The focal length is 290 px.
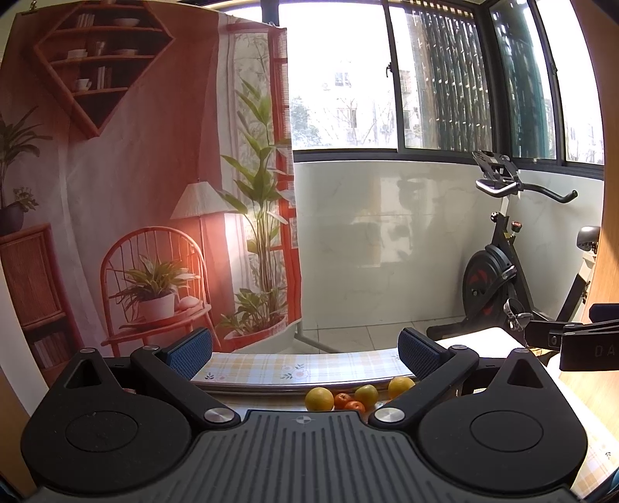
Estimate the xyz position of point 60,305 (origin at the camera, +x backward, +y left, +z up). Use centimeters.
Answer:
(-67.3, 77.7, -14.0)

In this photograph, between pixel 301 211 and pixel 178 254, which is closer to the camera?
pixel 178 254

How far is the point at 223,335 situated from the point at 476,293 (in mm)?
1299

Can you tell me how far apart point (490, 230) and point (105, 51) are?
210.2cm

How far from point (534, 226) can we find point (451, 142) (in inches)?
30.25

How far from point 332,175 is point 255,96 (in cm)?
59.6

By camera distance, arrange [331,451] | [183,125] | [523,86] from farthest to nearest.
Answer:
[523,86], [183,125], [331,451]

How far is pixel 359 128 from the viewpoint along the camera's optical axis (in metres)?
1.543

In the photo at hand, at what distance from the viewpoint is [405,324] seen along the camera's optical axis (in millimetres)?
1710

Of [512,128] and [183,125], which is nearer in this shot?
[183,125]

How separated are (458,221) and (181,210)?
1.469 meters

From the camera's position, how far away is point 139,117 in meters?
0.759

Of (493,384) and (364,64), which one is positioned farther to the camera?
(364,64)

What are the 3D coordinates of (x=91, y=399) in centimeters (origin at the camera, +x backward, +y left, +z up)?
(-5.4, 5.6, -3.6)

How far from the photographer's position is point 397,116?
1.494 m

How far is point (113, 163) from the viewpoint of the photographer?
0.737 metres

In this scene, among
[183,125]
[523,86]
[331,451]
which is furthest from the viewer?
[523,86]

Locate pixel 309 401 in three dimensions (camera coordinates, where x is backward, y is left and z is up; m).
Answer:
(-0.486, -0.009, -0.255)

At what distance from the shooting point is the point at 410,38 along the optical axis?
137.4 cm

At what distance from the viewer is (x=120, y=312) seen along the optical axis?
0.840 m

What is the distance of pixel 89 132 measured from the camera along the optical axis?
2.134 ft

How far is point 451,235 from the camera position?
156.4cm

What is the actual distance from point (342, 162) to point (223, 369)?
1.199 m
